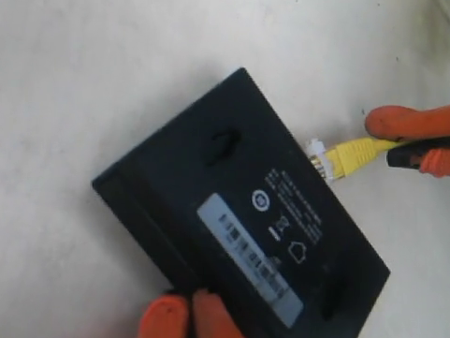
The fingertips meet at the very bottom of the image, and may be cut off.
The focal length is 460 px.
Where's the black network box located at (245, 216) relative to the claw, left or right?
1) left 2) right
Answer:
2
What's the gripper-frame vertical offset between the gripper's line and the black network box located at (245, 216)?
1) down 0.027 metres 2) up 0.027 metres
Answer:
2
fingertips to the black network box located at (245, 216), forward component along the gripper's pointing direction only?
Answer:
0.008 metres
